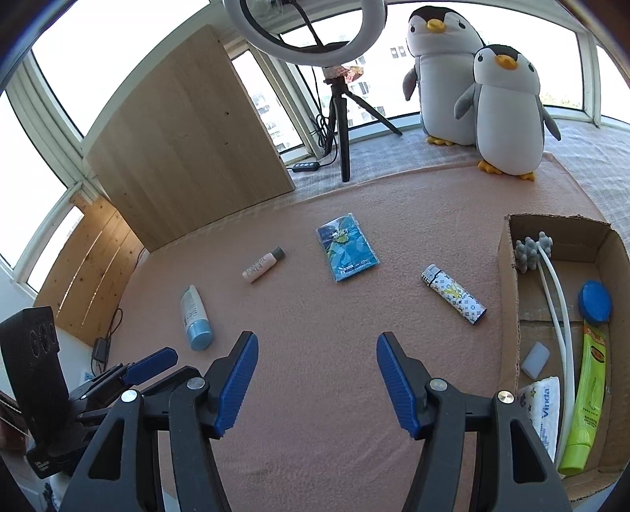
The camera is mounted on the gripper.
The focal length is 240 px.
**Not the pixel distance, the real one: how far is the tripod near (341, 118) from the leaning wooden board near (189, 149)? A rough figure will do.**
13 inches

**Not the pixel distance, the real one: how far is the blue packet near (347, 248) from the patterned lighter near (454, 293)? A rough figure will do.**
6 inches

**Not the pixel distance, the real one: how far is the blue cap near (200, 336) from pixel (374, 183)? A rough figure will do.**
14 inches

**Not the pixel distance, the real one: how far is the grey cap near (278, 253) from pixel (501, 296)? A rough figure will do.**
12 inches

